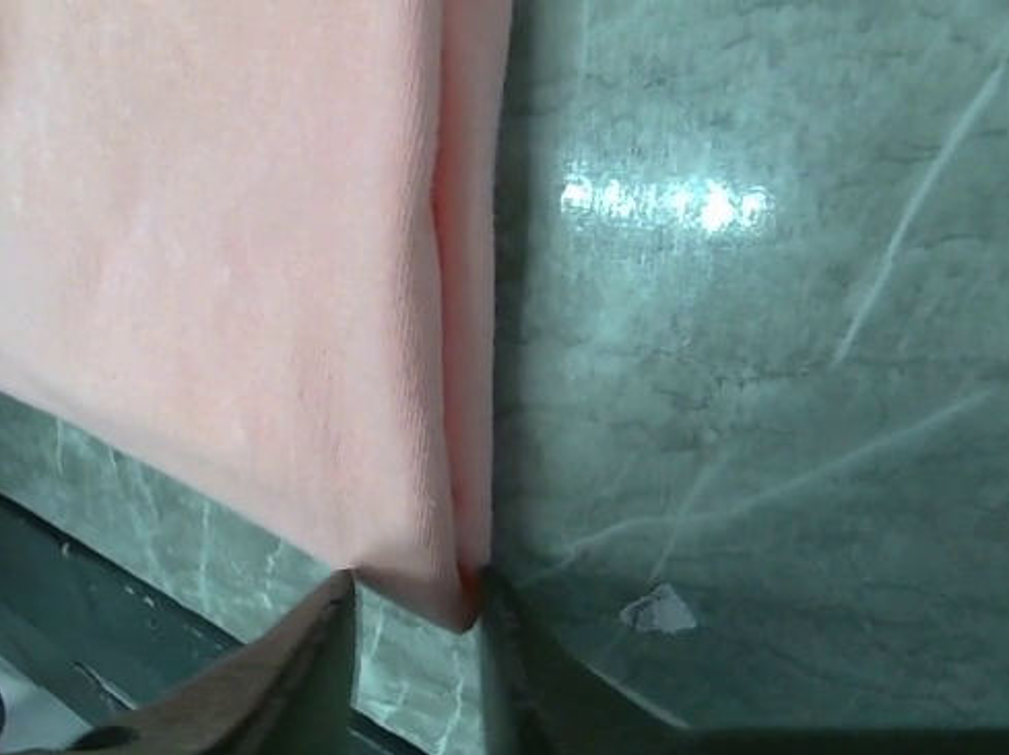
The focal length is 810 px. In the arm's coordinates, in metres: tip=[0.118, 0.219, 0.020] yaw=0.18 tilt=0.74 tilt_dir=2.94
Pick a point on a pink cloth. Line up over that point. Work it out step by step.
Pink cloth: at (192, 225)
Going straight down, the gripper lands at: (417, 591)
Error right in the image ~ -0.048 m
Error up in the image ~ 0.059 m
Image right, in the arm's axes = (cos(yaw), sin(yaw)) = (cos(0.18), sin(0.18)) = (0.984, 0.179)
Image up, in the arm's axes = (-sin(yaw), cos(yaw)) = (-0.179, 0.984)
Move = error right * image right + error up * image up = -0.048 * (0.984, 0.179) + 0.059 * (-0.179, 0.984) = (-0.058, 0.049) m
New position = tip + move = (0.118, 0.219) + (-0.058, 0.049) = (0.060, 0.268) m
Length of the move = sqrt((-0.058)**2 + 0.049**2) = 0.076 m
Lined up before the move (within 0.02 m)? 0.076 >= 0.02, so no
